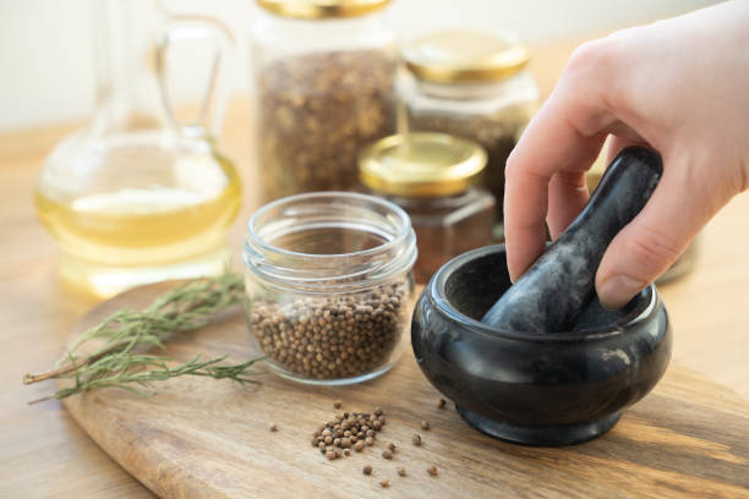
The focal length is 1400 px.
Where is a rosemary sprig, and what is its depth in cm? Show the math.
Position in the image: (143, 336)
Edge pixels: (26, 383), (241, 300)
Size in the image = √((241 - 26)² + (383 - 300)²) = 230 px
Actual size ≈ 10.6 cm
Distance from the camera = focal length × actual size / size in the image = 1400 × 10.6 / 230 = 64.5 cm
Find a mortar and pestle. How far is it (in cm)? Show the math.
Position in the image: (546, 328)
Edge pixels: (463, 416), (661, 164)
Size in the image = √((661 - 463)² + (416 - 164)²) = 320 px
Actual size ≈ 12.8 cm
Distance from the camera = focal length × actual size / size in the image = 1400 × 12.8 / 320 = 56.0 cm
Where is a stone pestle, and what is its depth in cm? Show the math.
Position in the image: (579, 250)
Edge pixels: (515, 330), (655, 152)
Size in the image = √((655 - 515)² + (330 - 152)²) = 226 px
Actual size ≈ 9.2 cm
Distance from the camera = focal length × actual size / size in the image = 1400 × 9.2 / 226 = 57.0 cm
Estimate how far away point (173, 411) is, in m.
0.599
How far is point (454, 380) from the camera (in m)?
0.562
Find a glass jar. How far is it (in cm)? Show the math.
Position in the image: (470, 94)
Edge pixels: (433, 33), (502, 239)
Size in the image = √((502 - 433)² + (239 - 33)²) = 217 px
Actual size ≈ 12.0 cm
Distance from the camera = focal length × actual size / size in the image = 1400 × 12.0 / 217 = 77.4 cm
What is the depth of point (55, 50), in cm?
94.9
